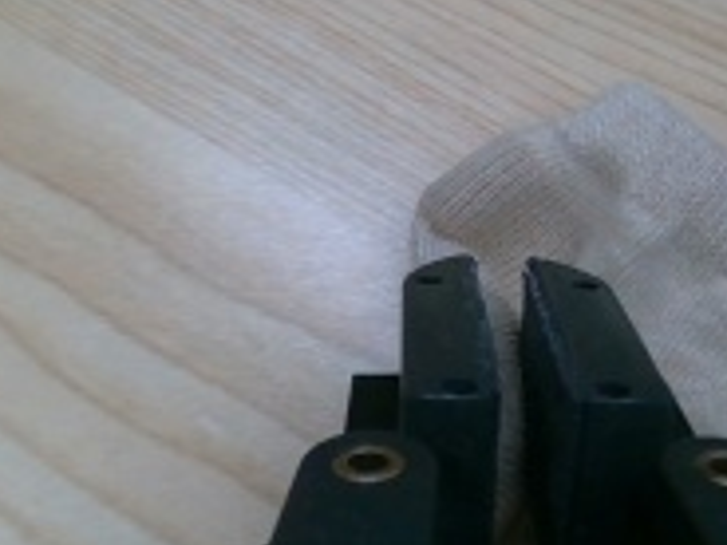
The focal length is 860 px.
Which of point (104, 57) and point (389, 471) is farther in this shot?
point (104, 57)

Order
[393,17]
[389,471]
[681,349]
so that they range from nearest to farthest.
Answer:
1. [389,471]
2. [681,349]
3. [393,17]

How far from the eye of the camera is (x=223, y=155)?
13.0 cm

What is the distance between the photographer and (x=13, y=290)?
0.121 m

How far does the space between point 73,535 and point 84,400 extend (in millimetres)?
17

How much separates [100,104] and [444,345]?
0.078 meters

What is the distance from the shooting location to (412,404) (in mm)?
76

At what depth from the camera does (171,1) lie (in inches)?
5.67

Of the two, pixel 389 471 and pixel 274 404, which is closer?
pixel 389 471

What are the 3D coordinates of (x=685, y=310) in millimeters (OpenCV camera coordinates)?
(38, 4, 98)

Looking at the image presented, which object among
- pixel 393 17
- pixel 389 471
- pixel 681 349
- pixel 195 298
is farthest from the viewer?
pixel 393 17

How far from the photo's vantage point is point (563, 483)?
7.6 cm

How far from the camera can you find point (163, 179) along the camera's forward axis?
128mm

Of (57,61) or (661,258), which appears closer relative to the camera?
(661,258)

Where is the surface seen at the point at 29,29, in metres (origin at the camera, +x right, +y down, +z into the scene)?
(-0.052, -0.038, 0.142)

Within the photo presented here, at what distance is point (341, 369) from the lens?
0.114m

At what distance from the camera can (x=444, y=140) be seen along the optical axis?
0.130 meters

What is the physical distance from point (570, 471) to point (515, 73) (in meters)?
0.080

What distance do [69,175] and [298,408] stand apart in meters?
0.050

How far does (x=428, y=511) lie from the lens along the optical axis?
64 mm

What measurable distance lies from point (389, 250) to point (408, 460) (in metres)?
0.050

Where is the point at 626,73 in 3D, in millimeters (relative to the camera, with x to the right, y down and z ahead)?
(42, -32, 136)
